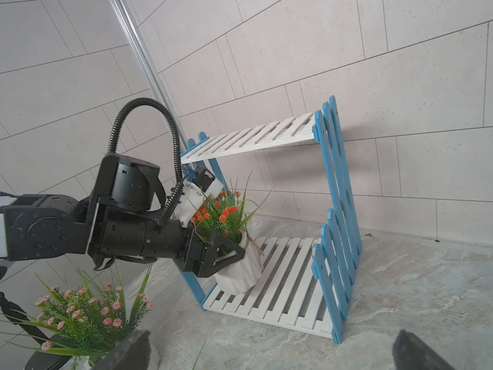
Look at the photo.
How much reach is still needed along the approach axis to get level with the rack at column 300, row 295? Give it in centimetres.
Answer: Roughly 29.3 centimeters ahead of the tips.
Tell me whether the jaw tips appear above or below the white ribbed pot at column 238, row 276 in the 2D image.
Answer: In the 2D image, the jaw tips are below the white ribbed pot at column 238, row 276.
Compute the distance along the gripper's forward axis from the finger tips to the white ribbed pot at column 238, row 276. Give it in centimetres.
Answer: 30.8 centimeters more.
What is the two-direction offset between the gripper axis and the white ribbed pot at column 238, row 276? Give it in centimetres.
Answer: Go 6.7 centimeters left and 25.5 centimeters down.
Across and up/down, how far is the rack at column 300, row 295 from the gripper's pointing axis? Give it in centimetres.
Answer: You'd move 5.3 centimeters right and 28.5 centimeters down.
